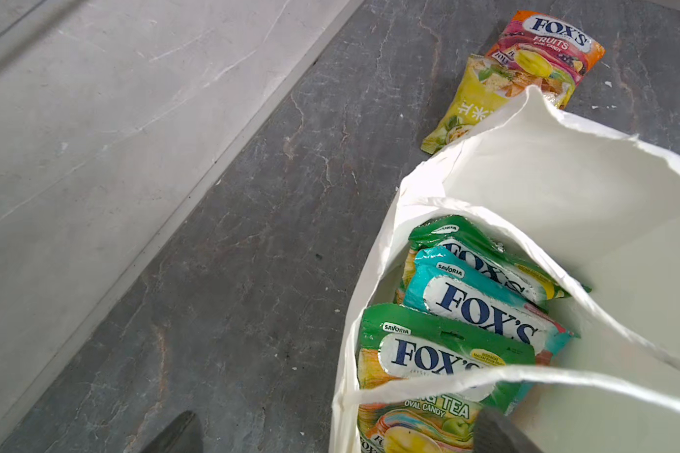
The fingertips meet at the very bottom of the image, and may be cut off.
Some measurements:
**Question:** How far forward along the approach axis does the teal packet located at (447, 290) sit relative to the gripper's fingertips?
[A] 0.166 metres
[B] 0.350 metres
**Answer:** A

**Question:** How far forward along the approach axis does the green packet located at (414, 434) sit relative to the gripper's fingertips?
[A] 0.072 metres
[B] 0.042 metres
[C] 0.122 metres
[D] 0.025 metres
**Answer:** C

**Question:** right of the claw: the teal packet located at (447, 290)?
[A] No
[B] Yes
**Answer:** B

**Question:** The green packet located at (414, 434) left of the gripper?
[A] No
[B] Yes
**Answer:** A

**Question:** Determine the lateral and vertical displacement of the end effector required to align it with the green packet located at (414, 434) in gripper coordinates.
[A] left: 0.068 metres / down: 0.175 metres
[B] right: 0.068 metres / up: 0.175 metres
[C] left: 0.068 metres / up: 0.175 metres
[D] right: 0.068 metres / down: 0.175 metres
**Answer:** D

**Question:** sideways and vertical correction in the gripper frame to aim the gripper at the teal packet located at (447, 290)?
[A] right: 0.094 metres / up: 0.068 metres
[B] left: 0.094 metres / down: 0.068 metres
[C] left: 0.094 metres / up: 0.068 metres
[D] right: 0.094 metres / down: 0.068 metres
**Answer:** D

